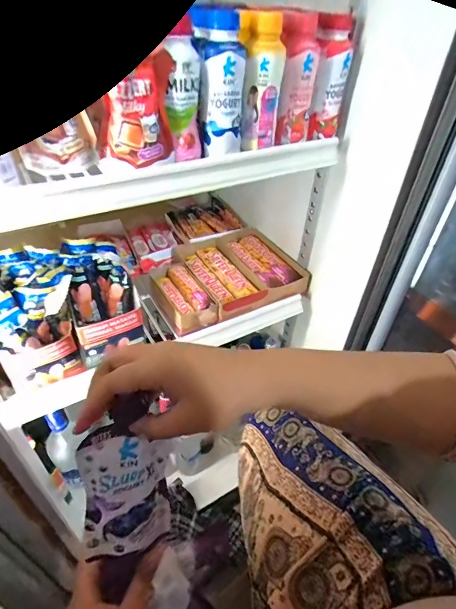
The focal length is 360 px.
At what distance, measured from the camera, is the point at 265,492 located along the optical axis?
0.480 meters

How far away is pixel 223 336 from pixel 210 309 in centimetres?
7.9

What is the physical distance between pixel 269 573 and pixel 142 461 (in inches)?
9.08

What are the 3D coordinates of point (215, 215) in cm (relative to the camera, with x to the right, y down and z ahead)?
(-2.7, -19.9, 81.2)

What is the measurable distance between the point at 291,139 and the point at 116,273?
0.299 meters

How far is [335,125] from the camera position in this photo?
48.2 centimetres

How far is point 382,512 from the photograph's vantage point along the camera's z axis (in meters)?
0.415

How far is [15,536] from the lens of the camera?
0.455 meters

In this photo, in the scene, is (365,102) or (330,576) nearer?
(330,576)

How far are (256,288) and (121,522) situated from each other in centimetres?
41.2

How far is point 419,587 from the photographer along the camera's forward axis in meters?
0.356

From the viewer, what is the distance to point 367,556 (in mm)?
381

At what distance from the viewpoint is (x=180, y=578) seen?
1.223 feet

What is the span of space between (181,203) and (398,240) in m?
0.552

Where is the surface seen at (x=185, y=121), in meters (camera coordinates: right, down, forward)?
(-0.046, -0.200, 0.396)

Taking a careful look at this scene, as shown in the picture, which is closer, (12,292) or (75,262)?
(12,292)

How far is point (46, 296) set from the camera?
46.3 centimetres

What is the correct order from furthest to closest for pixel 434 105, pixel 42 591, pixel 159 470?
pixel 42 591 → pixel 434 105 → pixel 159 470

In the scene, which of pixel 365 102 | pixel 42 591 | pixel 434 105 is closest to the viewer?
pixel 434 105

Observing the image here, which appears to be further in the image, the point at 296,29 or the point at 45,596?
the point at 45,596

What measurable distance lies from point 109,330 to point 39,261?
137 millimetres

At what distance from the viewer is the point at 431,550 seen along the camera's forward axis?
15.02 inches

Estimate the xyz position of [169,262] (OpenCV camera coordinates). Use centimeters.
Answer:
(-11.5, -8.3, 70.9)
